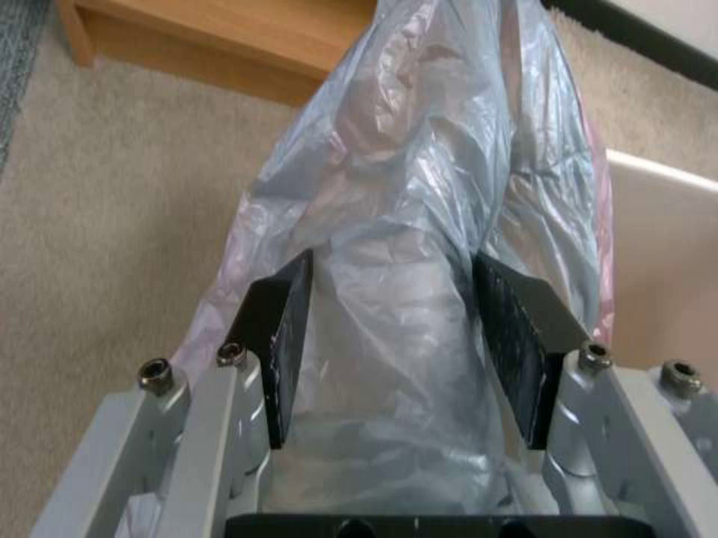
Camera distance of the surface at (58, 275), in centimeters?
30.2 cm.
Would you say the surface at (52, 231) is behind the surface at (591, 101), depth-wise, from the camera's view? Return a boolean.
False
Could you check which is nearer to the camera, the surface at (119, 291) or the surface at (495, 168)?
The surface at (495, 168).
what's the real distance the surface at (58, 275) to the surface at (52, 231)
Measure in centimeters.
3.1 cm.
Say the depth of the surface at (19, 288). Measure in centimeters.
29.0 cm.
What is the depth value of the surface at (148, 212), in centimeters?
34.1 cm.
